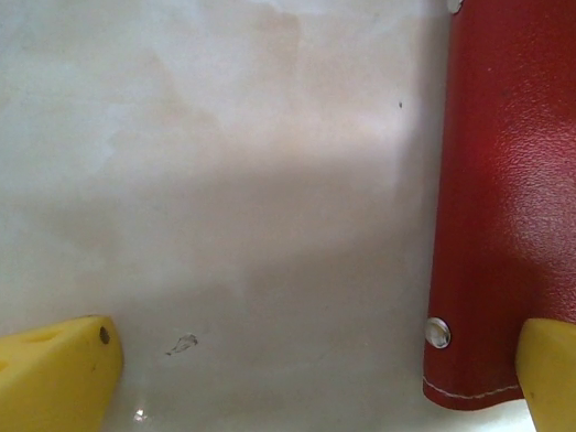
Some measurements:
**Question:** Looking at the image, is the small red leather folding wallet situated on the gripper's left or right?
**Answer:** right

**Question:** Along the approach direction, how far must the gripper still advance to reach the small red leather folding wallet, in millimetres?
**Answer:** 10

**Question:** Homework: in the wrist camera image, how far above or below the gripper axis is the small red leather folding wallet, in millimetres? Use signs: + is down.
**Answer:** -29

